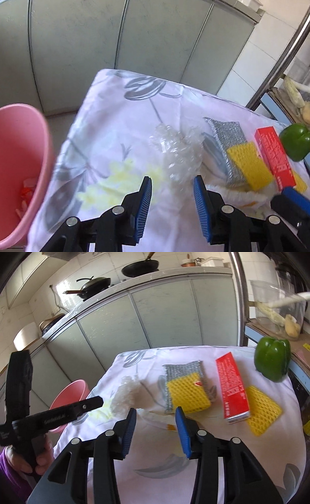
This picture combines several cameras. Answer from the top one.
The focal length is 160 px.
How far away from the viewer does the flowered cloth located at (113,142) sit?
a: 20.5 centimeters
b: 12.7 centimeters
a
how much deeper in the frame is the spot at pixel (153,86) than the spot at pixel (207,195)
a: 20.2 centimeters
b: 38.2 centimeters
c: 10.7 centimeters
a
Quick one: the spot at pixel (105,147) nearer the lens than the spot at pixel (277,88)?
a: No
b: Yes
b
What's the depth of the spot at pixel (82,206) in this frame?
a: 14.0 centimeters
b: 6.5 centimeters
a
